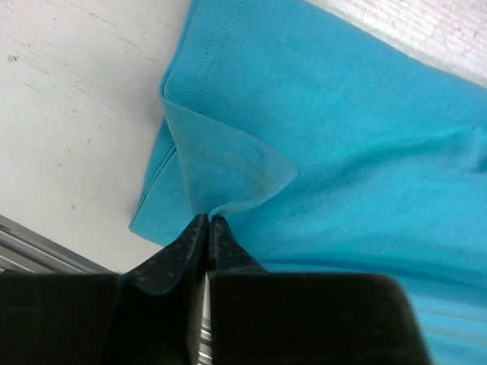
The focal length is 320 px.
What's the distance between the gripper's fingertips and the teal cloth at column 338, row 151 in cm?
7.9 cm
